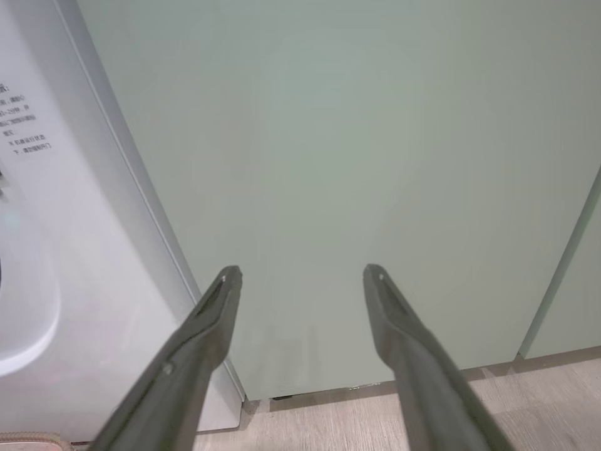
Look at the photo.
How far does the camera sit from the pale-green cabinet at 369,157 (centimetres)?
Answer: The pale-green cabinet at 369,157 is at a depth of 26.9 centimeters.
Along the viewing direction, how far away is pixel 568,321 (centimetres)?
Answer: Relative to the camera, pixel 568,321 sits at a depth of 41.3 centimeters.
I'd like the distance from the camera to pixel 253,206. [centimetres]
Answer: The z-distance from the camera to pixel 253,206 is 28.3 centimeters.
From the camera, how far is pixel 530,199 (centimetres)?
Answer: The scene depth at pixel 530,199 is 30.5 centimeters.
By what amount is pixel 573,334 deeper than pixel 360,91 (centimetres)?
Answer: The depth of pixel 573,334 exceeds that of pixel 360,91 by 19.0 centimeters.
